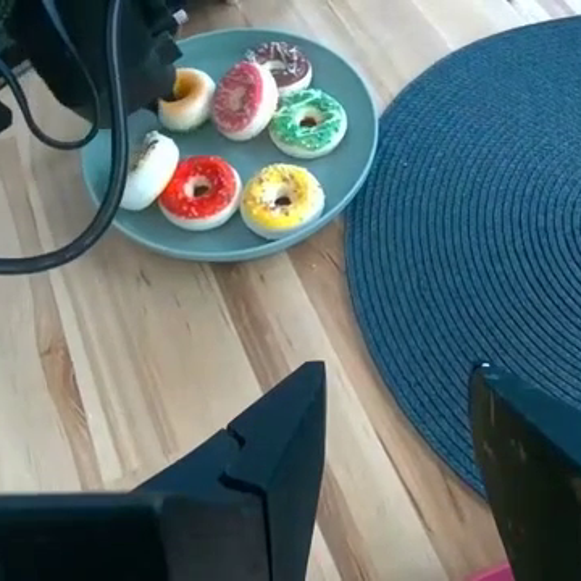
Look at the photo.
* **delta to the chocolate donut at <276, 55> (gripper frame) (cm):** 6.2 left; 8.3 up; 29.8 forward
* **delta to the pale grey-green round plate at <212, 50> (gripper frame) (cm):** 11.0 left; 8.8 up; 31.1 forward
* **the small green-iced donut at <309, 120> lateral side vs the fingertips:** left
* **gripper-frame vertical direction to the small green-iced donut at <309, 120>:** up
